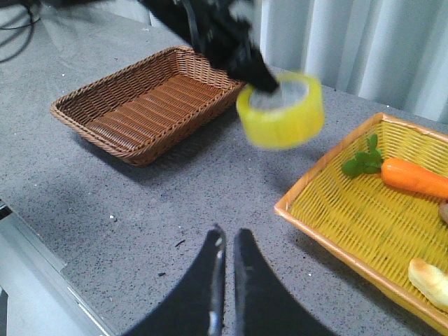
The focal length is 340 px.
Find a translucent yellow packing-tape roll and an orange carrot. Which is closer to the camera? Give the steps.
Translucent yellow packing-tape roll: at (282, 127), depth: about 39.0 cm
Orange carrot: at (402, 174), depth: about 49.0 cm
Compare the depths: 39.0 < 49.0
Answer: translucent yellow packing-tape roll
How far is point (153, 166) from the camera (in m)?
0.583
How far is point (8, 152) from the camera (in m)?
0.629
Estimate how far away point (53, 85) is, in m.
0.812
